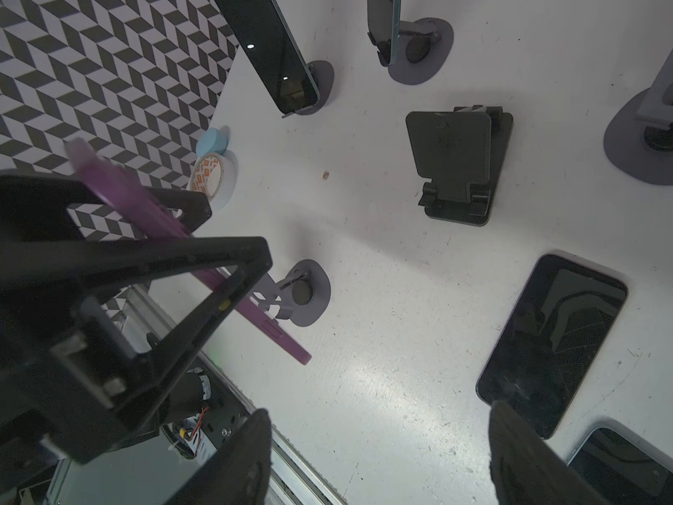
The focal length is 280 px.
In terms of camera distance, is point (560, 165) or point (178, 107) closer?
point (560, 165)

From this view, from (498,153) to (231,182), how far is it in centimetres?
42.2

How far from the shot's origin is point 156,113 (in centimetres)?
57.8

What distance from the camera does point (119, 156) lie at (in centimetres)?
56.2

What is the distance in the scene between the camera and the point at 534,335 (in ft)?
0.769

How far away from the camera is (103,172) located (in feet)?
0.328

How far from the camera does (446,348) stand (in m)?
0.278

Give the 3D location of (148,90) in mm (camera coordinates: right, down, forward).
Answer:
(-324, -265, 558)

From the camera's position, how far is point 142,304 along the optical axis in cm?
61.2

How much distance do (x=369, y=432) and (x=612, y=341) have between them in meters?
0.251

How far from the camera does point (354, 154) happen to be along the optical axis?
15.31 inches

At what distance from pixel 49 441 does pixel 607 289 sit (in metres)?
0.337

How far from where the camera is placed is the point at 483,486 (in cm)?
23.7

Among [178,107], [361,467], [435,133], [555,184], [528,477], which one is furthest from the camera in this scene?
[178,107]

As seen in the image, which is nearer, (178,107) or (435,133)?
(435,133)

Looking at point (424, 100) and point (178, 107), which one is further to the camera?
point (178, 107)

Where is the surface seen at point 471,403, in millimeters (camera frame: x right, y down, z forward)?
(133, 139, 256)

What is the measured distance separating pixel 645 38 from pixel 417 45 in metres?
0.224

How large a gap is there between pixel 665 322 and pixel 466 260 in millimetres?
161

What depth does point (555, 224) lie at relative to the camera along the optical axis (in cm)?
24.6

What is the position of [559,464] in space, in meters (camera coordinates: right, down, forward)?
(0.049, 0.044, 0.055)

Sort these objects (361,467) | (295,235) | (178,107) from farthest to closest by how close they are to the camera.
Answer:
(178,107), (295,235), (361,467)

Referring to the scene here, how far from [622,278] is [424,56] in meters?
0.316
